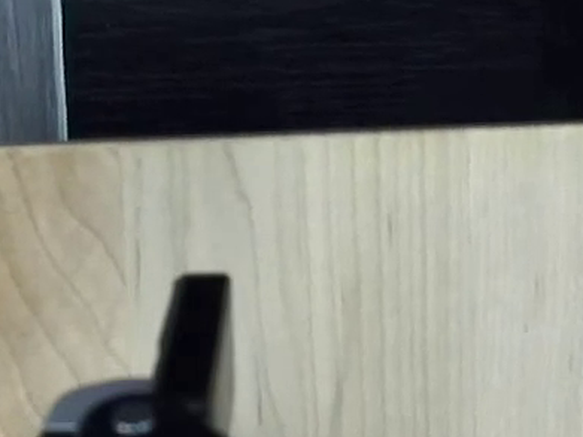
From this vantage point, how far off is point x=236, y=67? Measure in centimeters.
111.3 cm.
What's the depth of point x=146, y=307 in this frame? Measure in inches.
10.4 in.
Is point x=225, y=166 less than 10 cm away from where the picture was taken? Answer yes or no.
No.
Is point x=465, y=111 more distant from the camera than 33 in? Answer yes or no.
Yes.
